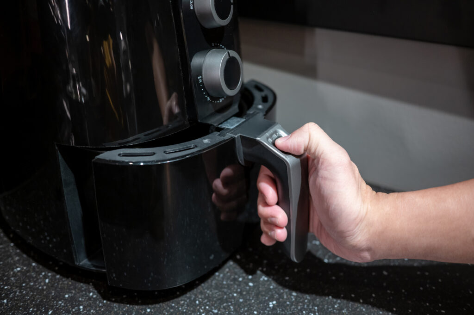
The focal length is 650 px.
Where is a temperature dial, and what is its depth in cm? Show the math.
Pixel: (222, 73)
Opposite edges: (220, 49), (224, 96)
Apparent size = sqrt((224 - 220)^2 + (96 - 49)^2) = 47 px
Physical size: about 4.4 cm
Depth = focal length * physical size / apparent size = 650 * 4.4 / 47 = 60.9 cm
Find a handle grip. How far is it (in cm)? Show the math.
Pixel: (284, 184)
Opposite edges: (265, 131), (303, 256)
Apparent size = sqrt((303 - 265)^2 + (256 - 131)^2) = 131 px
Physical size: about 12.3 cm
Depth = focal length * physical size / apparent size = 650 * 12.3 / 131 = 61.0 cm
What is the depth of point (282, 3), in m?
0.80
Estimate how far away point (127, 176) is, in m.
0.57
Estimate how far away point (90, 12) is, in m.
0.55
